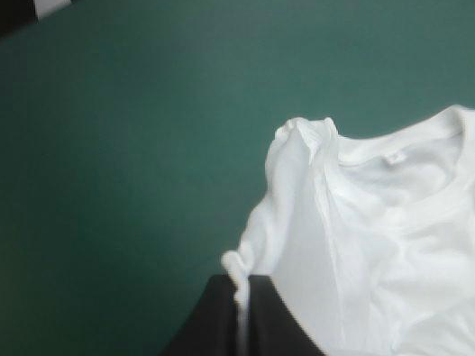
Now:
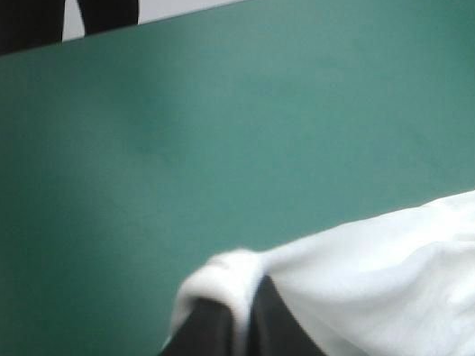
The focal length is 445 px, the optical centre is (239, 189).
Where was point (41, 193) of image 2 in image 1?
[49, 258]
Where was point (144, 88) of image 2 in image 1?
[148, 83]
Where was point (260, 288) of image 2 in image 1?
on the gripper
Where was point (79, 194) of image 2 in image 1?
[97, 251]
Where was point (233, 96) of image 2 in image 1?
[266, 73]
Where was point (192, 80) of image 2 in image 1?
[207, 59]
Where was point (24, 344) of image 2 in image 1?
out of view
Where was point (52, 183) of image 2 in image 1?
[61, 242]
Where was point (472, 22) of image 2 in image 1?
out of view
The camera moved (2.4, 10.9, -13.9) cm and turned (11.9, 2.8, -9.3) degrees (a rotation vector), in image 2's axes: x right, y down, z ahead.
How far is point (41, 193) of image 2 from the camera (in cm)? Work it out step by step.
Match in image 1: (49, 258)
Lens distortion: small
Corrected for the turn = (49, 258) rotated by (-11.9, -2.8, 9.3) degrees = (-5, 323)
Parallax in y = 323 - 193 = 130 px
Pixels from centre = 323 - 189 = 134 px
Depth = (focal length * move down - pixels from centre * move ahead) / parallax = (445 * 10.9 - 134 * (-13.9)) / 130 = (4850.5 - (-1862.6)) / 130 = 6713.1 / 130 = 51.6 cm
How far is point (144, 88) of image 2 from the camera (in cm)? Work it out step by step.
Match in image 1: (148, 83)
Lens distortion: small
Corrected for the turn = (148, 83) rotated by (-11.9, -2.8, 9.3) degrees = (139, 162)
Parallax in y = 162 - 88 = 74 px
Pixels from centre = 162 - 189 = -27 px
Depth = (focal length * move down - pixels from centre * move ahead) / parallax = (445 * 10.9 - (-27) * (-13.9)) / 74 = (4850.5 - 375.3) / 74 = 4475.2 / 74 = 60.5 cm
